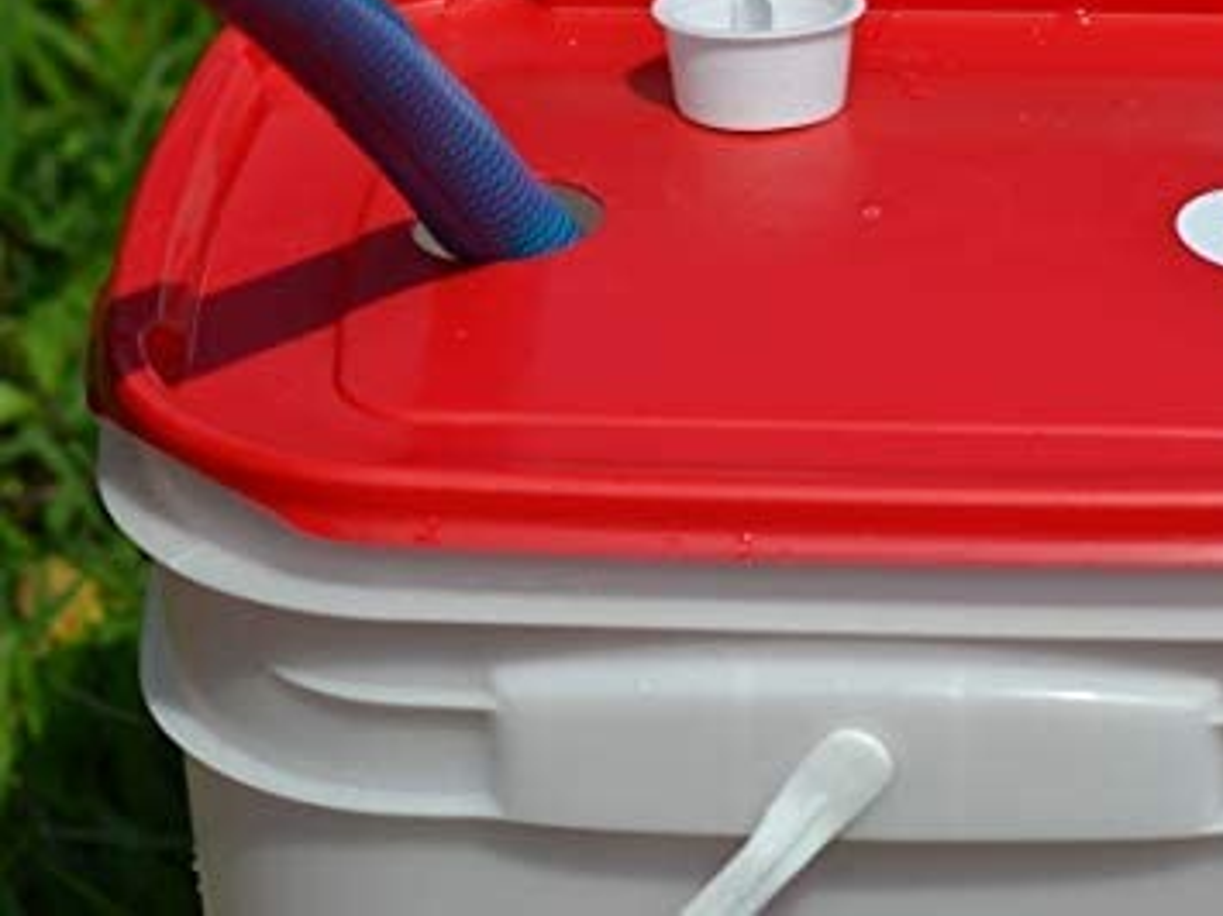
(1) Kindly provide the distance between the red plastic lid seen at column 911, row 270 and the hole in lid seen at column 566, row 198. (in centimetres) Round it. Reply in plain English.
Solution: Measured in 3D, the distance from the red plastic lid seen at column 911, row 270 to the hole in lid seen at column 566, row 198 is 8 cm.
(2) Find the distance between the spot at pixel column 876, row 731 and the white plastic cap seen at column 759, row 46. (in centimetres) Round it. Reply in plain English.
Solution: As the crow flies, the spot at pixel column 876, row 731 to the white plastic cap seen at column 759, row 46 is 17 cm.
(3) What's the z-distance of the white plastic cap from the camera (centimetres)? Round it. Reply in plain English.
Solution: The photo places the white plastic cap at a depth of 100 cm.
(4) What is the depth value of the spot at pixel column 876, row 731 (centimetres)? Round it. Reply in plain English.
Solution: The camera sees the spot at pixel column 876, row 731 at a depth of 90 cm.
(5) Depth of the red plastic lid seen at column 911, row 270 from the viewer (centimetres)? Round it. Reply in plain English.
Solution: By my estimate, the red plastic lid seen at column 911, row 270 is 96 cm from the camera.
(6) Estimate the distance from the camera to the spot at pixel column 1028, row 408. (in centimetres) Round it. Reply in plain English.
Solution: By my estimate, the spot at pixel column 1028, row 408 is 92 cm from the camera.
